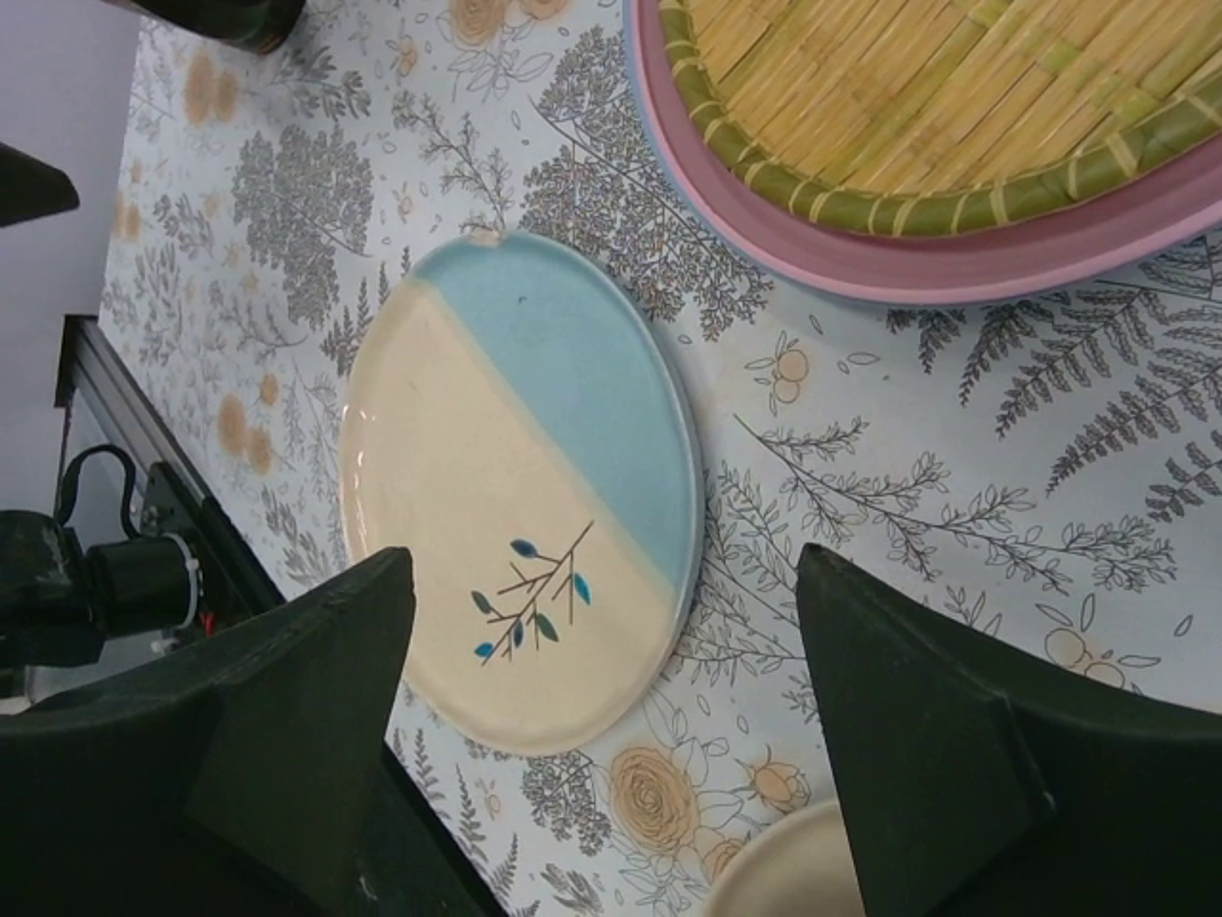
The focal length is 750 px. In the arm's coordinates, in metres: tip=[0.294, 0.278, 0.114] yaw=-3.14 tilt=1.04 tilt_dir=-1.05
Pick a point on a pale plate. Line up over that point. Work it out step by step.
Pale plate: pixel (795, 870)
Going straight down, the gripper lands at: (821, 523)
Gap right in the image ≈ -0.001 m
Gap up in the image ≈ -0.104 m
Image right, in the arm's axes = (cos(yaw), sin(yaw)) = (cos(-3.14), sin(-3.14)) = (-1.000, -0.002)
Image up, in the arm's axes = (-sin(yaw), cos(yaw)) = (0.002, -1.000)
Move = gap right × image right + gap up × image up = -0.001 × (-1.000, -0.002) + (-0.104) × (0.002, -1.000) = (0.001, 0.104) m
New position = tip + move = (0.294, 0.278) + (0.001, 0.104) = (0.295, 0.382) m
Length of the move = √(0.001² + 0.104²) = 0.104 m
Lined up to begin with (within 0.02 m)? 0.104 ≥ 0.02, so no
